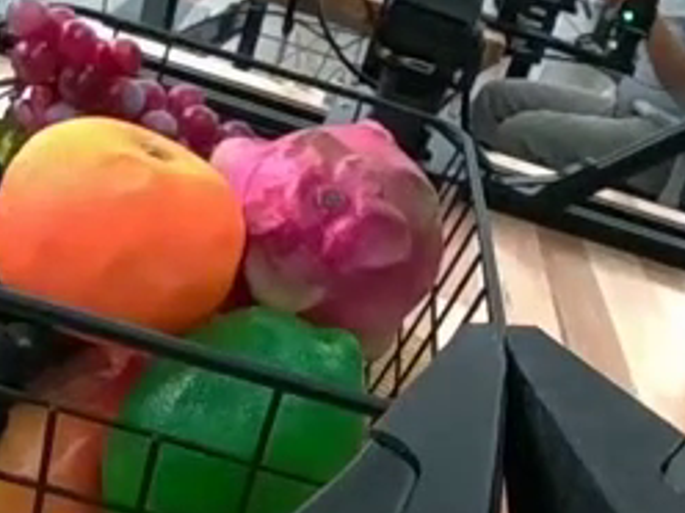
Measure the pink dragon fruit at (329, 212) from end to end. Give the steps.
True span ≈ 7.0 cm
Edges: (318, 129), (345, 328)
Span in pixels = √((345 − 318)² + (328 − 129)²) = 201 px
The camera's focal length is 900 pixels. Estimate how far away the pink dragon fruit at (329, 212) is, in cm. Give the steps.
Distance = focal length × true span ÷ span in pixels = 900 × 7.0 ÷ 201 = 31.3 cm
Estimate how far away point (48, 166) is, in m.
0.253
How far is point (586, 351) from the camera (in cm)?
57.0
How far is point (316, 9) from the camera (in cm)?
168.6
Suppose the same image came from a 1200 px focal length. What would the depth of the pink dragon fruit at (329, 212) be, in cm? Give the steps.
Distance = focal length × true span ÷ span in pixels = 1200 × 7.0 ÷ 201 = 41.8 cm
